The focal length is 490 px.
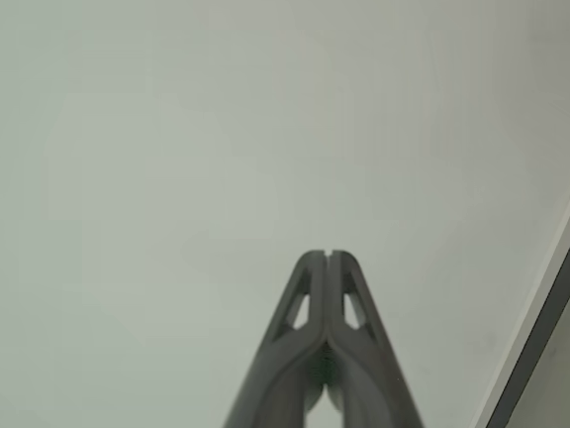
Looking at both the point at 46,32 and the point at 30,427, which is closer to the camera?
the point at 46,32

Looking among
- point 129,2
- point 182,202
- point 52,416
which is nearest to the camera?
point 129,2

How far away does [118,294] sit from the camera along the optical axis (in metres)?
0.77

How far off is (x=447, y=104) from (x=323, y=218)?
0.23m

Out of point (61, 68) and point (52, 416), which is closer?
point (61, 68)

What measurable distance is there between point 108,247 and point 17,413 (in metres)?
0.42

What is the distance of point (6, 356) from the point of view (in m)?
0.83

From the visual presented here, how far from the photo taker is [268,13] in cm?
57.2

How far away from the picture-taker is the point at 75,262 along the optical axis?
741mm

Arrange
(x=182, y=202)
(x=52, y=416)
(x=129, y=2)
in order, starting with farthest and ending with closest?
1. (x=52, y=416)
2. (x=182, y=202)
3. (x=129, y=2)

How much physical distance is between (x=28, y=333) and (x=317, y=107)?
0.59m

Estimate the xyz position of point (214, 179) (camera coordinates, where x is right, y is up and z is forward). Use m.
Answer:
(-0.096, 0.046, 0.672)

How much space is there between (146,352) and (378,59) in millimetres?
588

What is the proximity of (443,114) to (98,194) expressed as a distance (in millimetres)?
476

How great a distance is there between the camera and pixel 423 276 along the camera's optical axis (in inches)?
29.01

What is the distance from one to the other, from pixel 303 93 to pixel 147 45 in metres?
0.19

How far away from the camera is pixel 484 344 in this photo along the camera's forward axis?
79.9cm

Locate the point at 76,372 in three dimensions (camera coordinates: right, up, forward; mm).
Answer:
(-354, -269, 845)

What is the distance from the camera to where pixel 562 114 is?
612mm

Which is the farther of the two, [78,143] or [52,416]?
[52,416]

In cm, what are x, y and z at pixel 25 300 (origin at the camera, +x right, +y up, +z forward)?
(-39.9, -13.4, 77.6)

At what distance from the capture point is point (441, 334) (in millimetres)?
790

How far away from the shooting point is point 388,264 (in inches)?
28.66
